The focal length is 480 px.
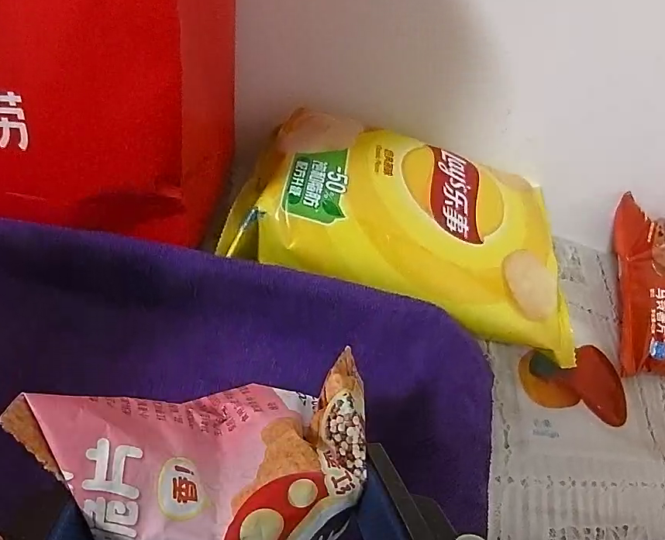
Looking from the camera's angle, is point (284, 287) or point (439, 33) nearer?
point (284, 287)

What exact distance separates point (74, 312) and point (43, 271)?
0.026 meters

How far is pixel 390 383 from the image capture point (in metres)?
0.183

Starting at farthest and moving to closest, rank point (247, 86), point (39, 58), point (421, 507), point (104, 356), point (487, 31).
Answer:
1. point (247, 86)
2. point (487, 31)
3. point (104, 356)
4. point (39, 58)
5. point (421, 507)

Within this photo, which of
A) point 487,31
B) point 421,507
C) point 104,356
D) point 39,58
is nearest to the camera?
point 421,507

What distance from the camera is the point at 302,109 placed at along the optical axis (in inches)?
10.54

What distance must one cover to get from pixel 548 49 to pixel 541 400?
0.189 meters

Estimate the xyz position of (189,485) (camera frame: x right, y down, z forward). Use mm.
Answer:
(-28, 43, 86)

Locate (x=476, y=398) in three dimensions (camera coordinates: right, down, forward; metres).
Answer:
(0.058, 0.048, 0.178)

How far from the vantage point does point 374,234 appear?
0.698 ft

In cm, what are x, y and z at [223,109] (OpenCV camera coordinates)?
(-5.2, -8.2, 22.8)

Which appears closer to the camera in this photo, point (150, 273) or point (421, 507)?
point (421, 507)

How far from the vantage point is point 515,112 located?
0.868 ft

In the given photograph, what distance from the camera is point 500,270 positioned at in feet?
0.744

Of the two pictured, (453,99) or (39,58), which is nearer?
(39,58)

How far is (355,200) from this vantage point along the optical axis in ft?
0.715

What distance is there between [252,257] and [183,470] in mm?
131

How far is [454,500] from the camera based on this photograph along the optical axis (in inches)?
5.81

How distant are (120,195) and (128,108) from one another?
0.042m

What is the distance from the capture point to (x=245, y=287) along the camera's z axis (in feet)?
0.628

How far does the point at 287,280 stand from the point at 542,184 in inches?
8.05

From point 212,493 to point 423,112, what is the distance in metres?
0.242

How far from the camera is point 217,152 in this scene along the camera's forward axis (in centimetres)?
22.6
